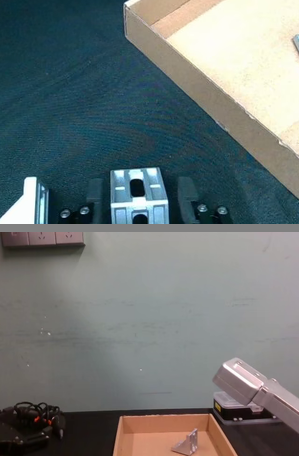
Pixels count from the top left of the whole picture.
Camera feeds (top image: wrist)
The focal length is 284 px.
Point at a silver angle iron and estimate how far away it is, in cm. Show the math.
Location: (137, 204)
Endpoints: (111, 210), (168, 206)
Span in the image = √((168 - 111)² + (210 - 206)²) = 57 px
Actual span ≈ 3.3 cm
Distance from the camera = focal length × actual span / span in the image = 284 × 3.3 / 57 = 16.4 cm
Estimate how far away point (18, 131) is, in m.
0.220
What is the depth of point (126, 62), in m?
0.251
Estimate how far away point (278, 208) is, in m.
0.188
